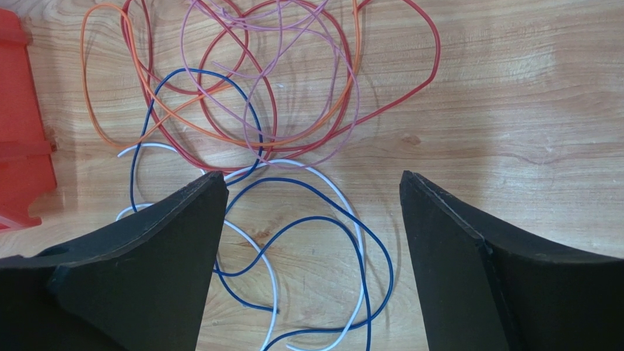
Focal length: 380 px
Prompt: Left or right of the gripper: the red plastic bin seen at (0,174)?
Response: Left.

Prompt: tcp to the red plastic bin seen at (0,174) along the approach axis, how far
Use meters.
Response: Approx. 0.061 meters.

